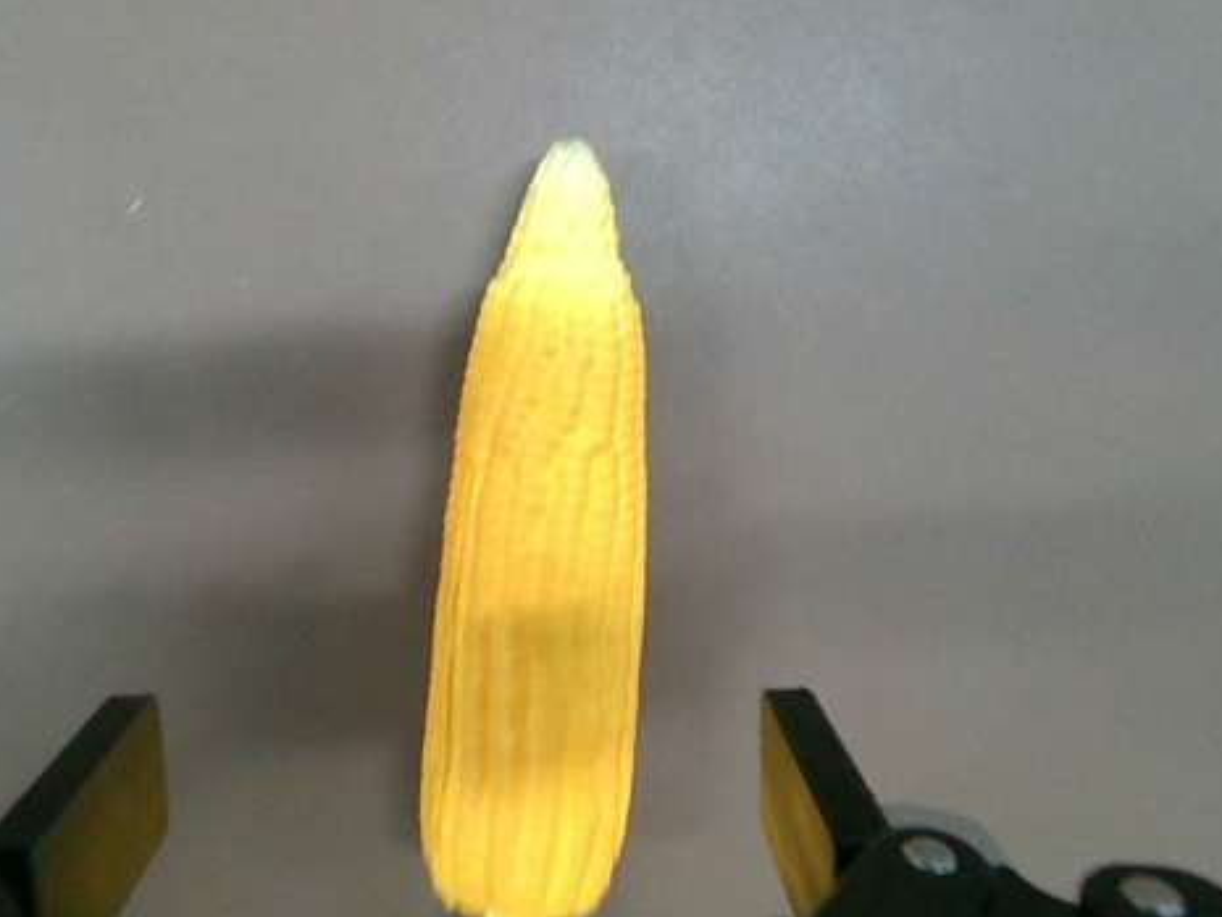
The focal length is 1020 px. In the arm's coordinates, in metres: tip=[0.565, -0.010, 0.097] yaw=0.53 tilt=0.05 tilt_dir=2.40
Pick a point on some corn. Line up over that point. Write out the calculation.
Corn: pixel (542, 595)
Spot straight below the gripper: (483, 595)
Error right in the picture ≈ 0.013 m
Error up in the picture ≈ 0.000 m
Picture right, in the arm's axes = (cos(yaw), sin(yaw)) = (cos(0.53), sin(0.53)) = (0.863, 0.506)
Picture up, in the arm's axes = (-sin(yaw), cos(yaw)) = (-0.506, 0.863)
Move = error right × picture right + error up × picture up = 0.013 × (0.863, 0.506) + 0.000 × (-0.506, 0.863) = (0.011, 0.007) m
Goal = tip + move = (0.565, -0.010) + (0.011, 0.007) = (0.576, -0.003) m
Length of the move = √(0.011² + 0.007²) = 0.013 m
Lined up before moving (within 0.02 m)? 0.013 < 0.02, so yes
